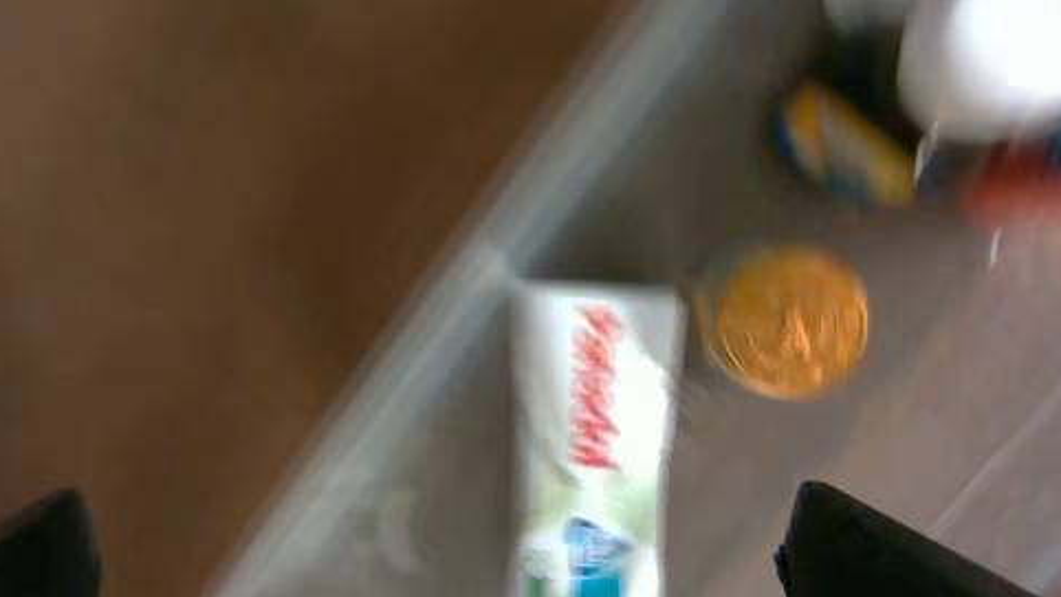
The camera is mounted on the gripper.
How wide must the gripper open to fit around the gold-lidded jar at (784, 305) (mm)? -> 43 millimeters
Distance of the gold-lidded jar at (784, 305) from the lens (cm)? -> 19.5 centimeters
